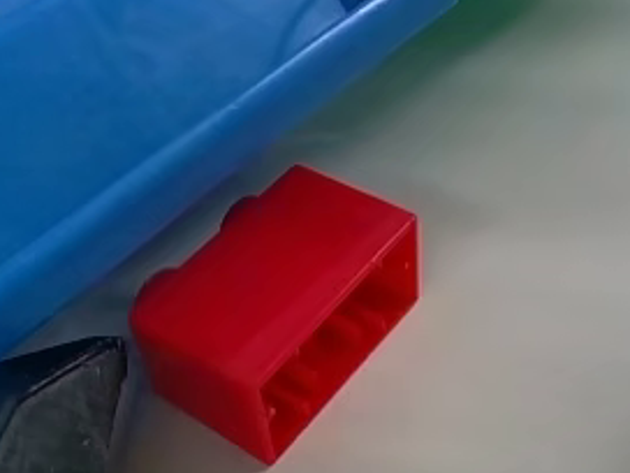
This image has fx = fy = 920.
how wide would u say the red block @ (258, 328) is
Answer in a sentence.
Answer: It's about 0.024 m across.
Along the viewing direction, how far away is the red block @ (258, 328)? Answer in a sentence.
Answer: I'd say 0.103 m.
What size is the red block @ (258, 328) along its longest edge? Tell me briefly.
Answer: 0.035 m end to end.
